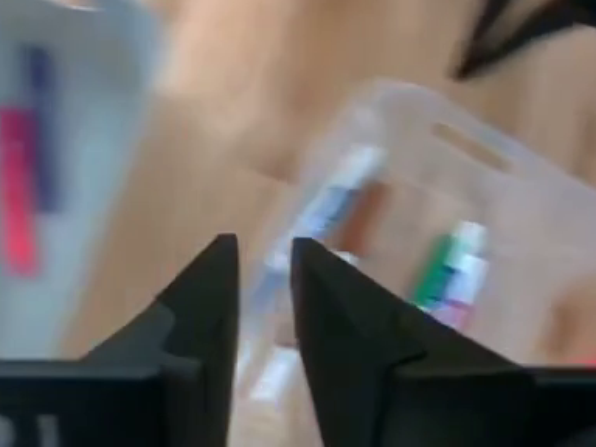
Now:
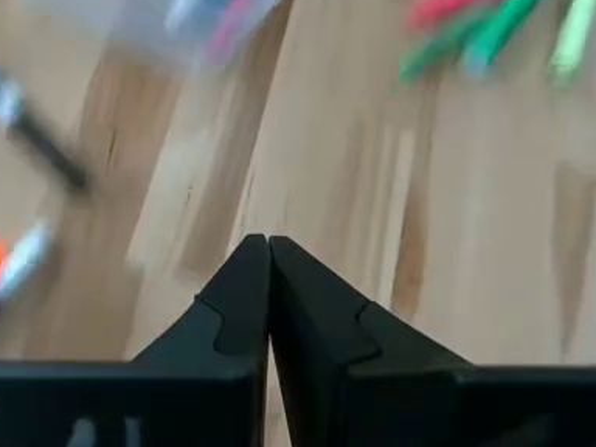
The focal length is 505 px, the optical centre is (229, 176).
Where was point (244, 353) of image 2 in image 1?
on the gripper
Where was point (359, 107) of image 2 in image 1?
out of view
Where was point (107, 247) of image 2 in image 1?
out of view
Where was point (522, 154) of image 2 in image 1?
out of view
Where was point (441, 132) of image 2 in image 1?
out of view
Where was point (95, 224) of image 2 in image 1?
out of view
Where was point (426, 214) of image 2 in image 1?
out of view
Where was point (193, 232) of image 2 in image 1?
out of view
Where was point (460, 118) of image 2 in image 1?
out of view
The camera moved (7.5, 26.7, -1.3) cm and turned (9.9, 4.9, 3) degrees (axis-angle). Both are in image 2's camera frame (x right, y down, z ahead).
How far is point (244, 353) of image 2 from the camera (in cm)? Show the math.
Same point in image 1: it moves with the camera, so can't triangulate
Depth ≈ 5.9 cm
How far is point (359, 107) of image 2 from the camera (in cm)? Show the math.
Same point in image 1: out of view, so can't triangulate
Depth ≈ 27.9 cm
